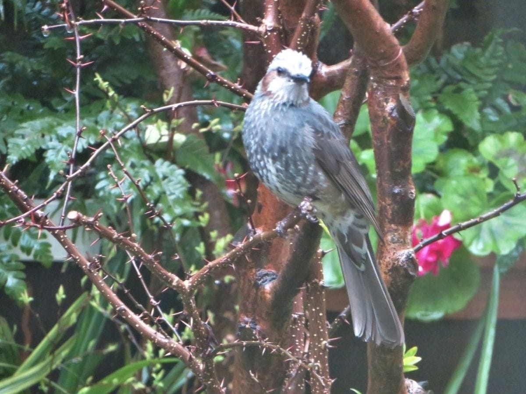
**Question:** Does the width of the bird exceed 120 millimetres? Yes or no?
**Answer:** no

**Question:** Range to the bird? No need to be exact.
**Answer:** The z-distance from the camera to the bird is 777 millimetres.

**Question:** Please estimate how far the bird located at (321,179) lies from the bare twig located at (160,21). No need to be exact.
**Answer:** The bare twig located at (160,21) lies at a distance from the bird located at (321,179) of about 192 millimetres.

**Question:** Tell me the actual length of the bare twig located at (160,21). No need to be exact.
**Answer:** The length of the bare twig located at (160,21) is about 176 millimetres.

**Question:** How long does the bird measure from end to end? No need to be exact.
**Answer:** The actual length of the bird is close to 267 millimetres.

